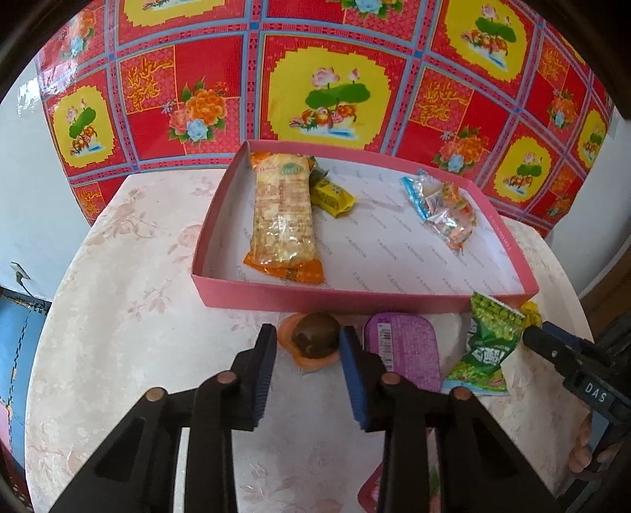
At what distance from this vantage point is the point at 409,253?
18.6 centimetres

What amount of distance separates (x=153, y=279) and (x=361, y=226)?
167mm

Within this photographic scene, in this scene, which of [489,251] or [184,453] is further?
[489,251]

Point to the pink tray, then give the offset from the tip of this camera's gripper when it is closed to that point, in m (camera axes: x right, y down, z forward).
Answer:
[355,302], offset (0.027, -0.017, -0.002)

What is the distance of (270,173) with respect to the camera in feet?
0.541

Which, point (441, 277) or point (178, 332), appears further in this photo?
point (441, 277)

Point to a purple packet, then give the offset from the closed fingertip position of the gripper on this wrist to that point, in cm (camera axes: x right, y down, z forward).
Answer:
[402,347], offset (5.3, 0.8, -1.1)

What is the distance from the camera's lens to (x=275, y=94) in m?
0.179

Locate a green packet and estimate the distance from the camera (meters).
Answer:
(489, 347), 0.106 meters

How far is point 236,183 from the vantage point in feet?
0.658

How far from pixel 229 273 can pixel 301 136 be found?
6.18 inches

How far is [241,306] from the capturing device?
0.440 feet

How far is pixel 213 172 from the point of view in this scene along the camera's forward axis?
226mm

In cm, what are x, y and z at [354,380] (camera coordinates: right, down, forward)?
(1.9, 4.2, 8.4)

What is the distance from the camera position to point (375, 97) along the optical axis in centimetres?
18.0

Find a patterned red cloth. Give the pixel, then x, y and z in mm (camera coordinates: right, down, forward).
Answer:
[327,91], at (20, -164, 178)

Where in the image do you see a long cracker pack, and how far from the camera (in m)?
[282,220], 0.156 m

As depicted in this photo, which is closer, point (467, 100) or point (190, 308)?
point (190, 308)

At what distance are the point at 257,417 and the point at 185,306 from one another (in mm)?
95

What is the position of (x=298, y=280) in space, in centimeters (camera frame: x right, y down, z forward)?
(-0.4, 0.7, 15.4)

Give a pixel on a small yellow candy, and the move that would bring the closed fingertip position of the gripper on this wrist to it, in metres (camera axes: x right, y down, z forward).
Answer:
(331, 197), offset (0.021, -0.093, 0.058)

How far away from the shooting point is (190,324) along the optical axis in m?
0.131

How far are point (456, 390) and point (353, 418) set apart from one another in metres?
0.065
